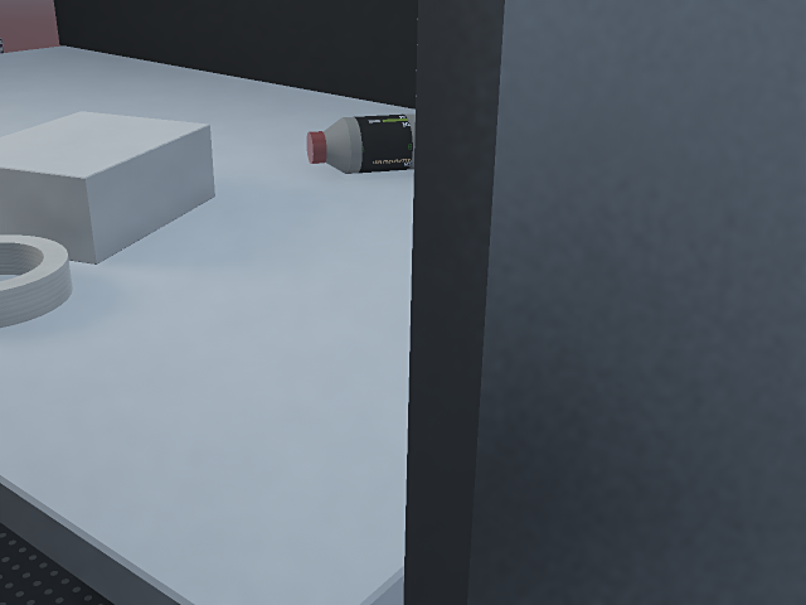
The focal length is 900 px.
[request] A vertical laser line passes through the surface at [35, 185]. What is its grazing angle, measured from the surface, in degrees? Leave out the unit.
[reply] 0
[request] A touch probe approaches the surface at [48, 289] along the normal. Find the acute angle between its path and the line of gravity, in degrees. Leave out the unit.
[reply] 90
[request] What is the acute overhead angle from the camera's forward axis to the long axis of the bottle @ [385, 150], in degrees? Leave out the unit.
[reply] 72
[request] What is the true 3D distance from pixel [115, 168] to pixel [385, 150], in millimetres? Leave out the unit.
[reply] 278
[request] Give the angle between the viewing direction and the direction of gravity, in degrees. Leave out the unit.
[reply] 66
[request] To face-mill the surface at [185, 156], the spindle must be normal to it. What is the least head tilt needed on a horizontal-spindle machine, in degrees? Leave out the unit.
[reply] 0
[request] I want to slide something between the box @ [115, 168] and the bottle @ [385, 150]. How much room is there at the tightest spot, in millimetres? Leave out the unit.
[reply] 100
